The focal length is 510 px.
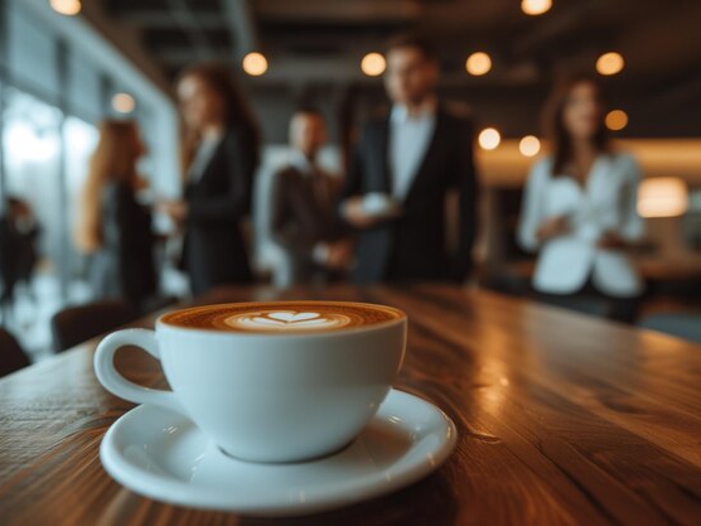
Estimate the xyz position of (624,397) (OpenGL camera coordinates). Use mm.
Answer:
(266, -131, -496)

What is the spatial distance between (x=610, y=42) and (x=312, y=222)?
4.61 meters

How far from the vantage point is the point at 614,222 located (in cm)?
204

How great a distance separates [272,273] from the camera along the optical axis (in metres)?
4.69

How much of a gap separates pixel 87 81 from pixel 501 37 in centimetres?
454

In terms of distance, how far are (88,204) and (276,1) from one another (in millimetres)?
3089

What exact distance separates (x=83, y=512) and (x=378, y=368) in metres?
0.18

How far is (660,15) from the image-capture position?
16.6ft

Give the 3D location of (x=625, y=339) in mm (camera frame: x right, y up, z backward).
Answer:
(431, -120, -799)

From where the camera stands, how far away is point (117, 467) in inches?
11.4

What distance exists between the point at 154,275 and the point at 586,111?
2.25 meters

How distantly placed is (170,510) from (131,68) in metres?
5.82

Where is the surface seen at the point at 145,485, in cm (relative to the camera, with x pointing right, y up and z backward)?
(-10, -11, -26)

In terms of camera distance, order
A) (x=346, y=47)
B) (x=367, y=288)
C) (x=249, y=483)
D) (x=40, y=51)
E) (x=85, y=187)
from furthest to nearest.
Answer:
1. (x=346, y=47)
2. (x=40, y=51)
3. (x=85, y=187)
4. (x=367, y=288)
5. (x=249, y=483)

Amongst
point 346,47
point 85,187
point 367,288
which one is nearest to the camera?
point 367,288

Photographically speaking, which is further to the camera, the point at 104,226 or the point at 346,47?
the point at 346,47

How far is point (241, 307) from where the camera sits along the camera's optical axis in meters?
0.41

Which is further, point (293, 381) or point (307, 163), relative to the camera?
point (307, 163)

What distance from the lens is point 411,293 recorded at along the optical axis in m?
1.48

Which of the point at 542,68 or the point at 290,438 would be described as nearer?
the point at 290,438

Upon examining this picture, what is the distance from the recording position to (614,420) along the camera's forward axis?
43 centimetres

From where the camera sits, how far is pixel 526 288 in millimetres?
3415

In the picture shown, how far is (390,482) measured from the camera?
0.27 meters
